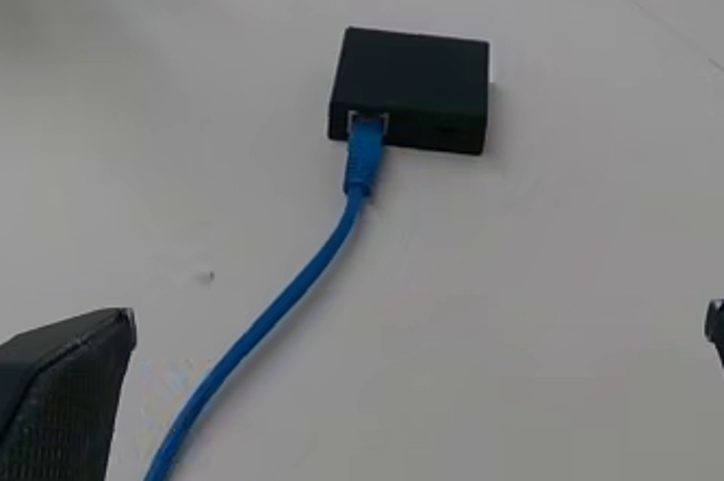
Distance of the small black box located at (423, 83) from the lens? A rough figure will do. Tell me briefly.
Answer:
Roughly 11 inches from the viewpoint.
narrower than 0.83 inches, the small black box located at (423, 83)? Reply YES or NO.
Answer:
NO
